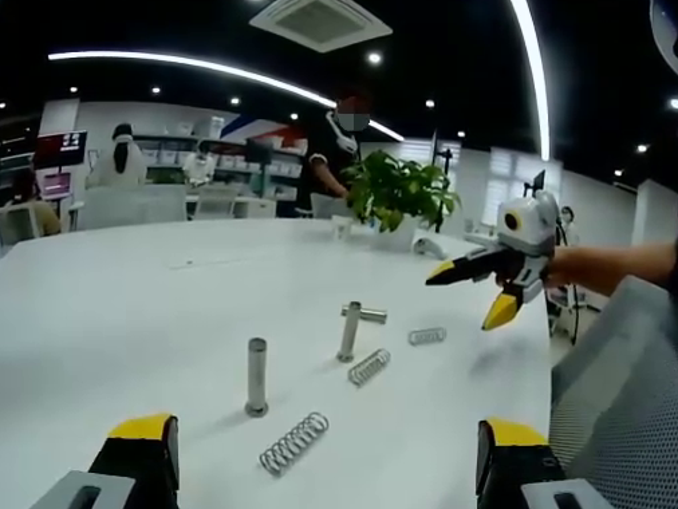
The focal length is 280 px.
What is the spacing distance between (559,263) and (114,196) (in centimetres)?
134.5

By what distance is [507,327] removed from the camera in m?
0.399

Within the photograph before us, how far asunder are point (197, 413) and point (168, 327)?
0.136 metres

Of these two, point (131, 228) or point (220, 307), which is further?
point (131, 228)

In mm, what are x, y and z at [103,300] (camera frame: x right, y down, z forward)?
(-313, 50, 279)

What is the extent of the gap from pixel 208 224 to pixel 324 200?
0.743m

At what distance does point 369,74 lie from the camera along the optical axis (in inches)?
142.07

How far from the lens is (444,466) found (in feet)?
0.453

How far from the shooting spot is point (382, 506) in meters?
0.108

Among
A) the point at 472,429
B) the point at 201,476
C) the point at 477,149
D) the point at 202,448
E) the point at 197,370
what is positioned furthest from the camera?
the point at 477,149

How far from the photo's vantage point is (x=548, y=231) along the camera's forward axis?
0.280 meters

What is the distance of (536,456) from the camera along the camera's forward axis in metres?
0.058

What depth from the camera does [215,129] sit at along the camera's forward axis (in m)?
4.324

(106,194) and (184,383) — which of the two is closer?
(184,383)

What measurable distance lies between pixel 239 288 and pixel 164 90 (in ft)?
16.643

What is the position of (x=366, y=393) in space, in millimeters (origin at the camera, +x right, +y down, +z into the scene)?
(23, 113, 212)

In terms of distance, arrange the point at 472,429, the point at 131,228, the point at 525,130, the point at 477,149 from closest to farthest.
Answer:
the point at 472,429, the point at 131,228, the point at 525,130, the point at 477,149

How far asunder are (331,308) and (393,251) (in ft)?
1.916

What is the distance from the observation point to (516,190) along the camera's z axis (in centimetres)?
419.7

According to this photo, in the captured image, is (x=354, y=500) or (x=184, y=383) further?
(x=184, y=383)

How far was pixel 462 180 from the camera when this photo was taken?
482.8 centimetres

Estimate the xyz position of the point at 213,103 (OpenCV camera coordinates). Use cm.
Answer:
(-219.1, -277.5, 422.5)

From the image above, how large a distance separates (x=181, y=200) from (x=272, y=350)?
1.096 meters
